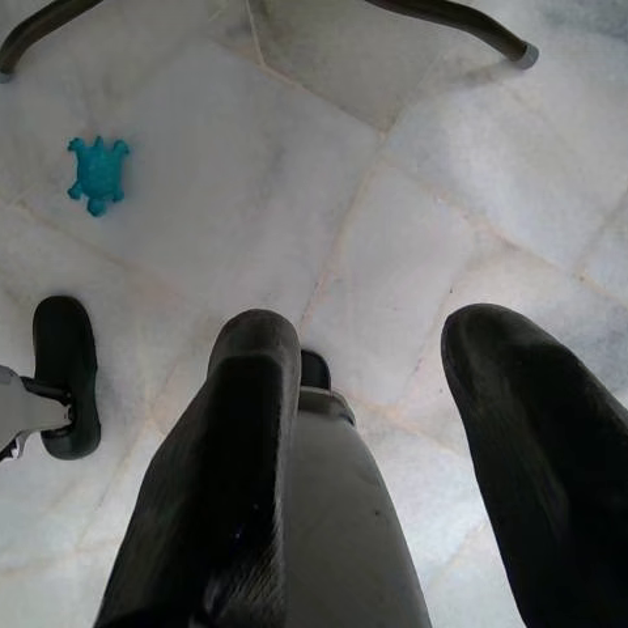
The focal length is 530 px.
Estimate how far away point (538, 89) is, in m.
0.61
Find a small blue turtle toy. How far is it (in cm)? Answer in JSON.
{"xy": [98, 174], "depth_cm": 61.2}
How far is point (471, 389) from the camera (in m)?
0.09
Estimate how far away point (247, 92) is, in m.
0.62
